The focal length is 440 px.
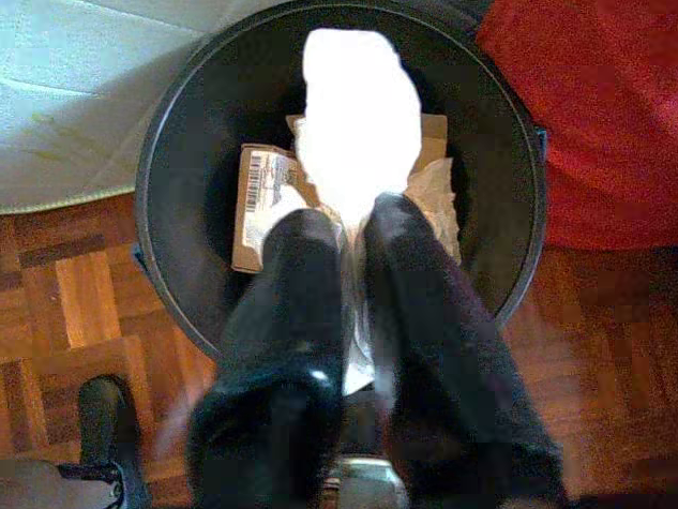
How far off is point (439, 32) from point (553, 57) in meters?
0.08

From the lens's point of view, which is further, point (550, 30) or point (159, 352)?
point (159, 352)

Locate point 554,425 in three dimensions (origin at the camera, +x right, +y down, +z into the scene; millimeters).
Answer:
(291, 231, 576)

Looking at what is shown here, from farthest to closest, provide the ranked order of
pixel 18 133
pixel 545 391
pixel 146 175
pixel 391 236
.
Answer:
pixel 545 391
pixel 18 133
pixel 146 175
pixel 391 236

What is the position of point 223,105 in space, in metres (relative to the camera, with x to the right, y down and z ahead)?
(-0.095, -0.122, 0.348)

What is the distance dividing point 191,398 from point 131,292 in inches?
6.56

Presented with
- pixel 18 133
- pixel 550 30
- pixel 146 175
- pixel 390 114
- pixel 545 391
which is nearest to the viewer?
pixel 390 114

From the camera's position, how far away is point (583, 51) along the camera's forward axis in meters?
0.24

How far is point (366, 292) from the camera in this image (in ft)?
0.26

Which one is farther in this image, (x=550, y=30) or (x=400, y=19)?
(x=400, y=19)

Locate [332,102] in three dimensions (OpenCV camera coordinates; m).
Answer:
(-0.002, -0.038, 0.106)

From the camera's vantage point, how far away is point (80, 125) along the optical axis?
0.37m

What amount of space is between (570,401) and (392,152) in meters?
0.60

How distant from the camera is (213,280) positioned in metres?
0.38

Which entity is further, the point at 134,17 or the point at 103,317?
the point at 103,317

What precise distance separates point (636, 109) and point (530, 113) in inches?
2.77

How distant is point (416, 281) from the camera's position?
0.208 ft

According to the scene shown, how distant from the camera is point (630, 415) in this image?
56.7 cm

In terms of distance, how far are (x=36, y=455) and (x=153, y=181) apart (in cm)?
50.0

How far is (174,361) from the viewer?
0.58m

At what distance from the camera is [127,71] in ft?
1.02

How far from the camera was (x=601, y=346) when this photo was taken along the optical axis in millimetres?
577
